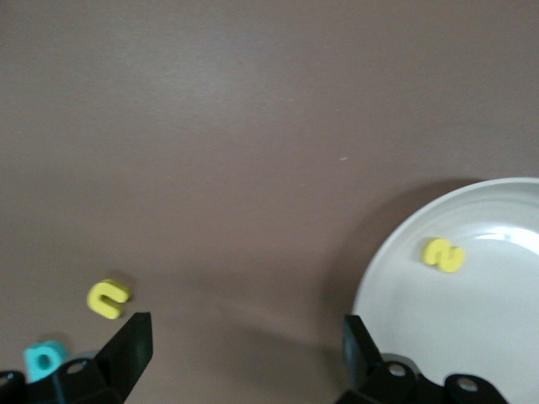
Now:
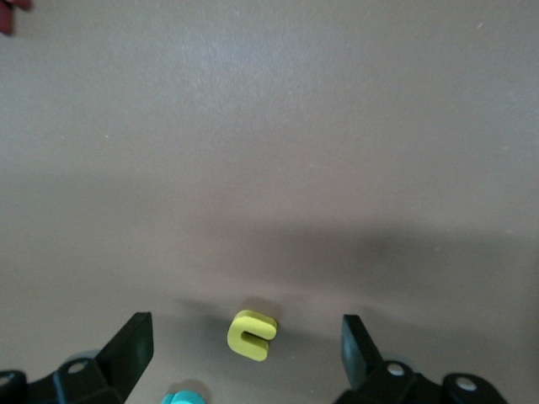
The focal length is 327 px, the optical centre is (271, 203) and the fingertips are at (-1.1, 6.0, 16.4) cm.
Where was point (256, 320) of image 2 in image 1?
[114, 287]
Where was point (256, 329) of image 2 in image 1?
[112, 294]
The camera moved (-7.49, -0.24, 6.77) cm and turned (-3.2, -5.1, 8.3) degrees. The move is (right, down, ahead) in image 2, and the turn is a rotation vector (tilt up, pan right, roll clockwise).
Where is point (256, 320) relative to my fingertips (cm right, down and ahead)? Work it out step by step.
Same point in image 1: (114, 287)
Lens distortion: small
Without the rotation = (114, 287) rotated by (3.2, 5.1, -8.3) degrees = (162, 284)
Shift in x = 162 - 256 = -94 px
Pixels from centre = 162 - 271 = -109 px
Depth = (focal length * move right - pixels from centre * move ahead) / shift = (327 * (-7.49) - (-109) * 6.77) / (-94) = (-2449.23 - (-737.93)) / (-94) = -1711.3 / (-94) = 18.2 cm
Right of the camera = (x - centre x) * depth / focal length = (256 - 271) * 18.2 / 327 = -0.8 cm
Down from the camera = (y - centre y) * depth / focal length = (320 - 203) * 18.2 / 327 = 6.5 cm
From the fingertips = (right, down, depth) - fingertips = (-0.8, 6.5, 18.2) - (-1.1, 6.0, 16.4) = (0.3, 0.5, 1.8) cm
If I closed now, would that point be between the fingertips? no
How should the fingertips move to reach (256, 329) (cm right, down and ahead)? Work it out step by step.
Same point in image 1: (112, 294)
Lens distortion: small
Without the rotation = (112, 294) rotated by (3.2, 5.1, -8.3) degrees = (161, 291)
Shift in x = 161 - 256 = -95 px
Pixels from centre = 161 - 271 = -110 px
Depth = (focal length * move right - pixels from centre * move ahead) / shift = (327 * (-7.49) - (-110) * 6.77) / (-95) = (-2449.23 - (-744.7)) / (-95) = -1704.53 / (-95) = 17.9 cm
Right of the camera = (x - centre x) * depth / focal length = (256 - 271) * 17.9 / 327 = -0.8 cm
Down from the camera = (y - centre y) * depth / focal length = (329 - 203) * 17.9 / 327 = 6.9 cm
From the fingertips = (right, down, depth) - fingertips = (-0.8, 6.9, 17.9) - (-1.1, 6.0, 16.4) = (0.3, 0.9, 1.5) cm
If I closed now, would that point be between the fingertips? maybe
